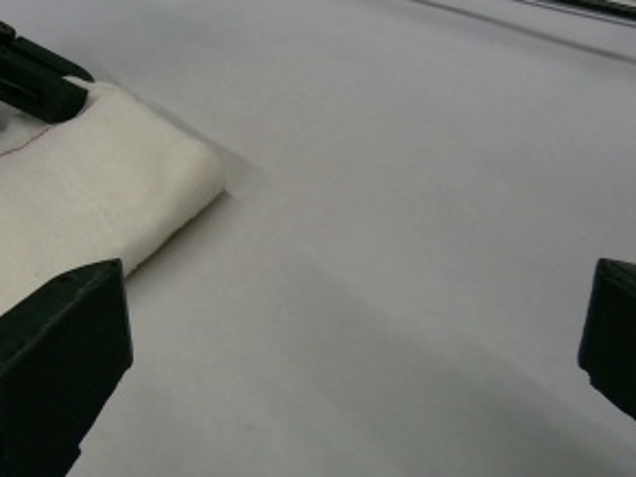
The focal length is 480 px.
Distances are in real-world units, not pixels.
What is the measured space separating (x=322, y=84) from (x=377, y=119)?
40 mm

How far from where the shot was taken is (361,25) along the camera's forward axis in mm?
251

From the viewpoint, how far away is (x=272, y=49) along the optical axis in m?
0.255

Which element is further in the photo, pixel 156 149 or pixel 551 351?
pixel 156 149

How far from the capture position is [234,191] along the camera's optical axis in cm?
19.6

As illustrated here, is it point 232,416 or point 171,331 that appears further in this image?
point 171,331

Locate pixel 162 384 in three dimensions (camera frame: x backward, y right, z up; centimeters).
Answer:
(-15.0, -5.0, -4.7)

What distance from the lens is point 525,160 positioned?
175mm

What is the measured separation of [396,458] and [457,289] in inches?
2.13

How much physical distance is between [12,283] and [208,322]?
7.4 cm

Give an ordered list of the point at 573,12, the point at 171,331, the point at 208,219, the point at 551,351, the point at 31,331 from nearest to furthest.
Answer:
1. the point at 31,331
2. the point at 551,351
3. the point at 171,331
4. the point at 208,219
5. the point at 573,12

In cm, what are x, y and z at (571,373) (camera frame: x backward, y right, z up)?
(-12.8, 6.8, -3.6)

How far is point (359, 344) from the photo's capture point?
0.476 feet

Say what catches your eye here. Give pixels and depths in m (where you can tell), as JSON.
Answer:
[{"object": "wire", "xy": [634, 7]}, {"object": "towel", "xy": [66, 200], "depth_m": 0.189}]

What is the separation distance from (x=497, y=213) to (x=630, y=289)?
0.087 m

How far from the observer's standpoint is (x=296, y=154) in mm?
202

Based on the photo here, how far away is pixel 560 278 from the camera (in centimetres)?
14.5

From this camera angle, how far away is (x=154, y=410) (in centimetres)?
14.5
